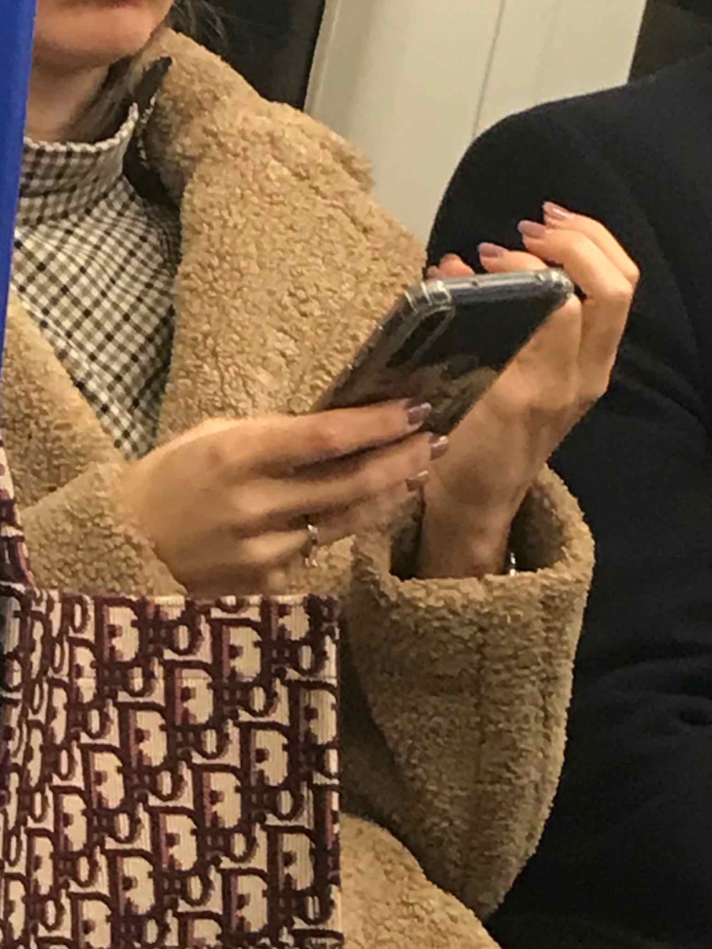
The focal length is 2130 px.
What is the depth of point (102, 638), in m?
1.094
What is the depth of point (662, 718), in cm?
145.6
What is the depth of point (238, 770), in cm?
115.4
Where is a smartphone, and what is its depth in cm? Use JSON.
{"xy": [449, 341], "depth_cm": 111.3}
